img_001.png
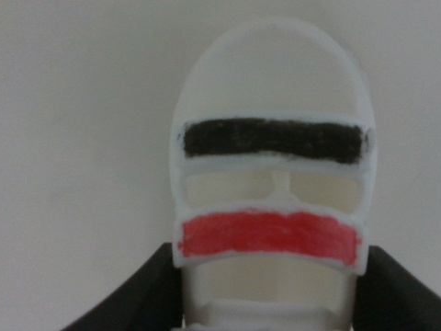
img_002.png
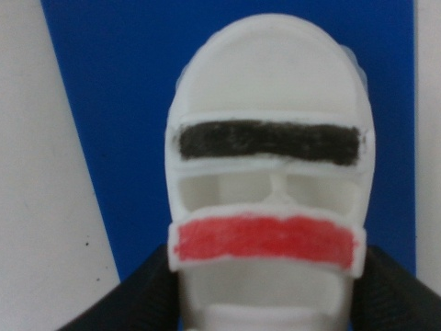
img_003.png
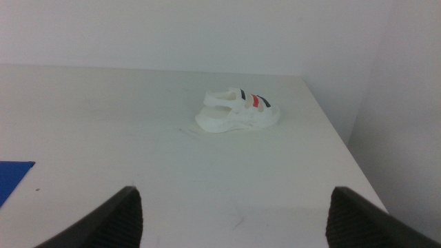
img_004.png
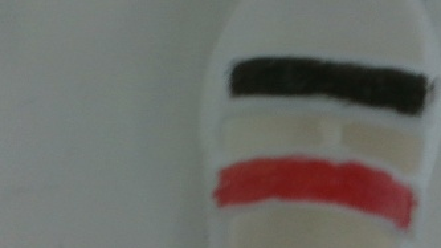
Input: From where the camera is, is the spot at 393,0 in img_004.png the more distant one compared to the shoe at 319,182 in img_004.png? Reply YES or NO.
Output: YES
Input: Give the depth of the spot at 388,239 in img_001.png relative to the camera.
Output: 14.5 cm
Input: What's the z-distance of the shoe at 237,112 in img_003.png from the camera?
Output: 45.1 cm
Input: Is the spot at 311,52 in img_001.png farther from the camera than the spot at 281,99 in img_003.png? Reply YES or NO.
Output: NO
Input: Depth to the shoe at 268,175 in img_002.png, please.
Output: 9.4 cm
